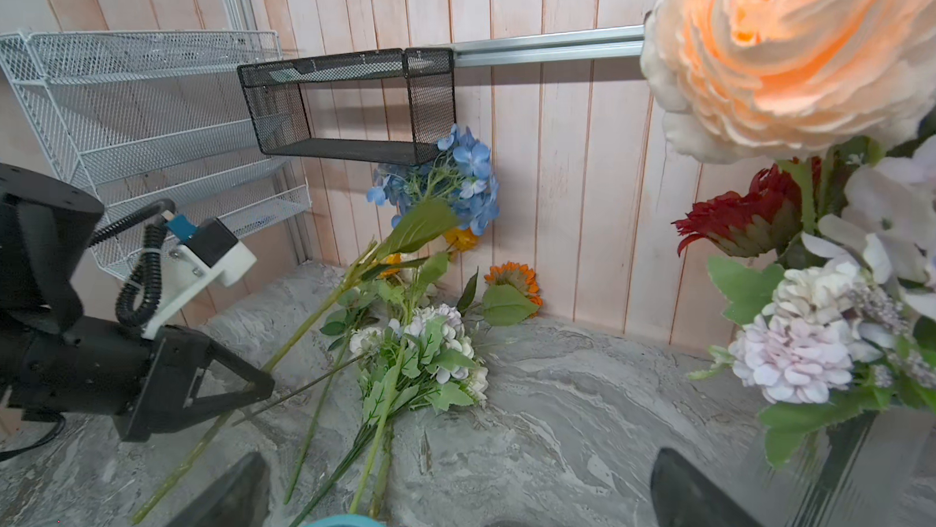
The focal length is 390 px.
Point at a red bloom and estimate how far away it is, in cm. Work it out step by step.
Pixel: (751, 224)
Edge pixels: (724, 193), (755, 256)
Size in pixels = √((755 - 724)² + (256 - 193)²) = 70 px
Real size ≈ 3.9 cm
Depth = focal length × real size / size in pixels = 390 × 3.9 / 70 = 21.7 cm
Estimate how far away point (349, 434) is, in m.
0.460
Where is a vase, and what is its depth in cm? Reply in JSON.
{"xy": [824, 501], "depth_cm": 25.8}
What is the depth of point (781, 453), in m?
0.163
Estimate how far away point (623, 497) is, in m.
0.371
